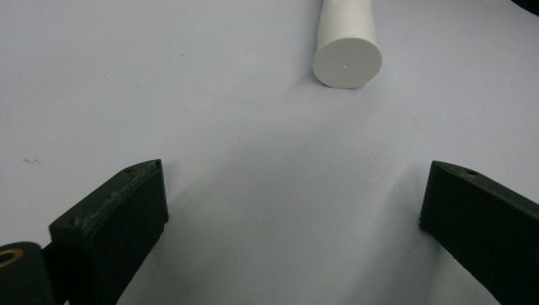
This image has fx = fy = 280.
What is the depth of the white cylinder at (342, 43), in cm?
10.3
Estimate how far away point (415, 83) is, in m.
0.127
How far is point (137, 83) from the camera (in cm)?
12.7
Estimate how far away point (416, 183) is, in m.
0.105
